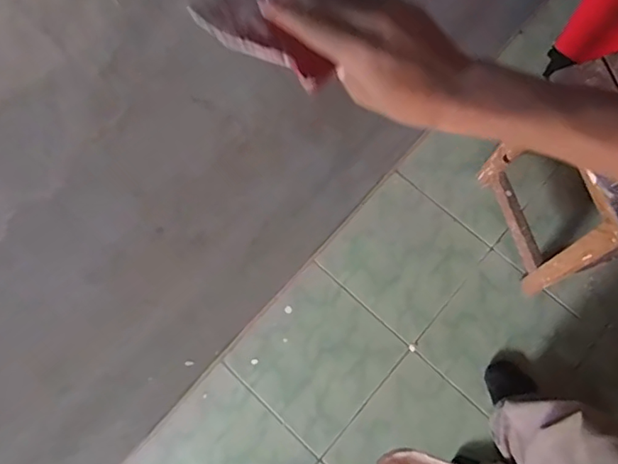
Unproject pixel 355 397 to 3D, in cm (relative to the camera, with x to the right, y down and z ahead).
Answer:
(10.4, 35.2, 121.1)

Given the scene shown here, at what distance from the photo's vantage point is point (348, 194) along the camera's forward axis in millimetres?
1085

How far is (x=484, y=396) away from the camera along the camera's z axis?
1170 millimetres

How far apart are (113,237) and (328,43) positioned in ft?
0.98

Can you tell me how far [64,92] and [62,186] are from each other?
97 mm

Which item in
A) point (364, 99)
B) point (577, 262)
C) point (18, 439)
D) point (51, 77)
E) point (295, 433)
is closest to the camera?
point (51, 77)

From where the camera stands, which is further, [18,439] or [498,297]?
[498,297]

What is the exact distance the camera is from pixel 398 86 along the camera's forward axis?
1.207 ft

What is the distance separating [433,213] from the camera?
127.5 cm

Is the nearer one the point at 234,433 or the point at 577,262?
the point at 577,262

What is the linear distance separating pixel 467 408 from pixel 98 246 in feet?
2.97

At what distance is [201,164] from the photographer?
584mm

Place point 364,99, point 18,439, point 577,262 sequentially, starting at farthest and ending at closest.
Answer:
point 577,262, point 18,439, point 364,99

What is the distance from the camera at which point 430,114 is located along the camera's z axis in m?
0.38

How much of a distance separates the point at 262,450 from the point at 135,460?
0.27m

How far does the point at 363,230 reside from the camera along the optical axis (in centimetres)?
126.2

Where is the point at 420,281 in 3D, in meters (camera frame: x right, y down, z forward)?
(0.258, 0.110, 1.241)

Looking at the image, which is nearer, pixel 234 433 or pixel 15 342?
pixel 15 342

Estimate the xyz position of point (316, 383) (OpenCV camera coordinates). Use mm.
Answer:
(22, 324, 1227)

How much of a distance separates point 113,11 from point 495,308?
108.1 cm

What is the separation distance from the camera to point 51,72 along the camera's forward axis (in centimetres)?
34.7

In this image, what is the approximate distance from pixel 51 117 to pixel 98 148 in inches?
2.43

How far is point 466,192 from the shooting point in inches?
50.00
